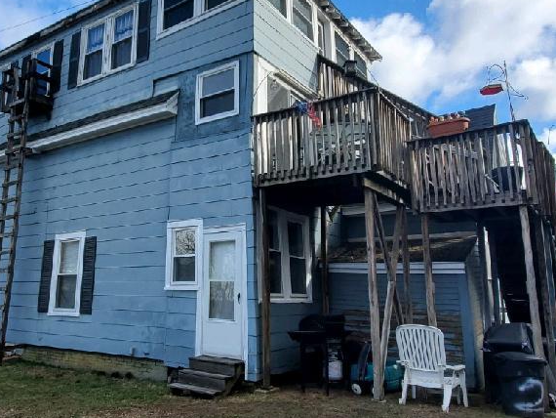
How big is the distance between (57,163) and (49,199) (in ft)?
2.78

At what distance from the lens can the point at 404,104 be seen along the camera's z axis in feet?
45.0

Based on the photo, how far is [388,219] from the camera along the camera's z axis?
11713 mm

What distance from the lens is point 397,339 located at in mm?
8054

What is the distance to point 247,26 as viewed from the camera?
364 inches

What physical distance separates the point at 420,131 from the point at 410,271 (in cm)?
460

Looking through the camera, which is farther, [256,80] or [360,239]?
[360,239]

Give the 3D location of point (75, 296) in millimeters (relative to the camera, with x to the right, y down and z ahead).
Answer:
(-4295, 1803, 10576)

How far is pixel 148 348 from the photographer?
30.8ft

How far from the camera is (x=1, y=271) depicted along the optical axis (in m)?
11.6

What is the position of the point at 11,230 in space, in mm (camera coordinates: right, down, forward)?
(-6468, 515, 11808)

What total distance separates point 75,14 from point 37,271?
6173mm

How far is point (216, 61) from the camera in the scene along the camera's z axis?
9.57m

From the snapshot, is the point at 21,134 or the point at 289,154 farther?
the point at 21,134

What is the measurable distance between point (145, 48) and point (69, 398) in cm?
701

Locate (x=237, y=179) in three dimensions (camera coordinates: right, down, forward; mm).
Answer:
(-757, -545, 8922)

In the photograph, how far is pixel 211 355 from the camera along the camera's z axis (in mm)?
8812

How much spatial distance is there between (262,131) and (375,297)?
10.7 ft

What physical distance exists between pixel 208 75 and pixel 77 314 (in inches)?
218

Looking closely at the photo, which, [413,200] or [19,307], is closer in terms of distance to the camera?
[413,200]

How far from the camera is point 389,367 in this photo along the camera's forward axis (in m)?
9.13
